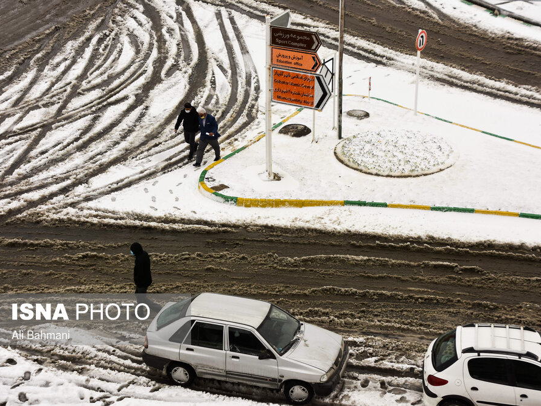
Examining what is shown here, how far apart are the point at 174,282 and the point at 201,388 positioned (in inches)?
115

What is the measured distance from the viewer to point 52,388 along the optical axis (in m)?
8.51

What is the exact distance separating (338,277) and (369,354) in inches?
86.3

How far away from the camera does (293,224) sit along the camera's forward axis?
42.5 feet

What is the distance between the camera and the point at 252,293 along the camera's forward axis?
10753 millimetres

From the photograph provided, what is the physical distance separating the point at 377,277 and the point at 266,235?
2.80 metres

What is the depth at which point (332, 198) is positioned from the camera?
13758 mm

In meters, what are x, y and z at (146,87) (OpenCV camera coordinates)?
(-4.38, -4.09, 19.84)

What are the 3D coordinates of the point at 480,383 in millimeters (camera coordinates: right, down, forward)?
(2858, 2460, 7539)

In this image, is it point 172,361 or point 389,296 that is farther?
point 389,296

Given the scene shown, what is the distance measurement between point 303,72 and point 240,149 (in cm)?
349

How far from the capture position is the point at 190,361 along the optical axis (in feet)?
27.6

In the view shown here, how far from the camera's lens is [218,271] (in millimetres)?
11394

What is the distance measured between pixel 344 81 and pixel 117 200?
10.6 metres

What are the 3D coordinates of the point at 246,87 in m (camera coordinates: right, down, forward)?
(-0.88, -4.17, 20.27)

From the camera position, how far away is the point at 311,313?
33.4ft

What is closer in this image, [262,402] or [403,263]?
[262,402]

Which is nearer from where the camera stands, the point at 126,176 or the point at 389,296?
the point at 389,296

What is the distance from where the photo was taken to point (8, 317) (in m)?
10.2

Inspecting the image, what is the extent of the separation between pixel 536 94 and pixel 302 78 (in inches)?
390

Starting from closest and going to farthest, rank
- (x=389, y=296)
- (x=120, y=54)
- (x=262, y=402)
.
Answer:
(x=262, y=402) < (x=389, y=296) < (x=120, y=54)

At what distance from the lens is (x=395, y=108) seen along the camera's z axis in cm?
1860

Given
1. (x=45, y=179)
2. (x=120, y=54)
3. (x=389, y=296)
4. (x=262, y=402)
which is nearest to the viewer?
(x=262, y=402)
